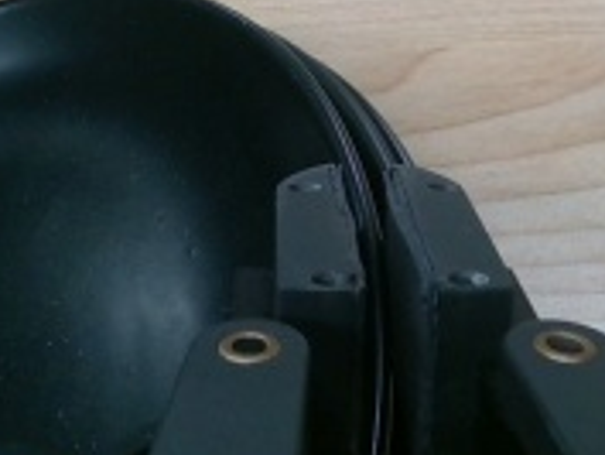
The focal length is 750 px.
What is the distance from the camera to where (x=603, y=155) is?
155mm

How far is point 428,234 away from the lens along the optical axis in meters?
0.08

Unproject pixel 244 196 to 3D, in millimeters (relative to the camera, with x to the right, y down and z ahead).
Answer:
(-12, -6, 148)

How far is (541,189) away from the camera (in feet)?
0.51

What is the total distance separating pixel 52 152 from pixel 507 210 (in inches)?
4.34

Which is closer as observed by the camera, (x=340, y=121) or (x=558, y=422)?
(x=558, y=422)

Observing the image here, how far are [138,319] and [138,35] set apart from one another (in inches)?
2.58

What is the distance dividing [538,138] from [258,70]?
0.212 ft

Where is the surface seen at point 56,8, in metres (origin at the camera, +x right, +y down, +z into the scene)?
(-0.062, -0.055, 0.183)

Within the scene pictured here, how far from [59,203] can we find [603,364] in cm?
14.2

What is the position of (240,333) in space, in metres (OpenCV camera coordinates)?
(-0.006, 0.010, 0.070)

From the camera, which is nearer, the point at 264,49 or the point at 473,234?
the point at 473,234

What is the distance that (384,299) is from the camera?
0.297 ft

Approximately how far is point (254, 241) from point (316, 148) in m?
0.03

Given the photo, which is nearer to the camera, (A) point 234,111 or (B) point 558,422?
(B) point 558,422

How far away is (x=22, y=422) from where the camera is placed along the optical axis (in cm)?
16.0

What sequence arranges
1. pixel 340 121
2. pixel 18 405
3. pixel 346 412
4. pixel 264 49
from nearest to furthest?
1. pixel 346 412
2. pixel 340 121
3. pixel 264 49
4. pixel 18 405

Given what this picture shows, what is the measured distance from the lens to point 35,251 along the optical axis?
0.585 feet

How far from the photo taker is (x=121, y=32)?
6.85 inches

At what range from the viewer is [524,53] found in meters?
0.18

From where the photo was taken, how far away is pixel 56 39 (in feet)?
0.61

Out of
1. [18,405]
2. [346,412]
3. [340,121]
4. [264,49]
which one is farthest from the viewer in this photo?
[18,405]
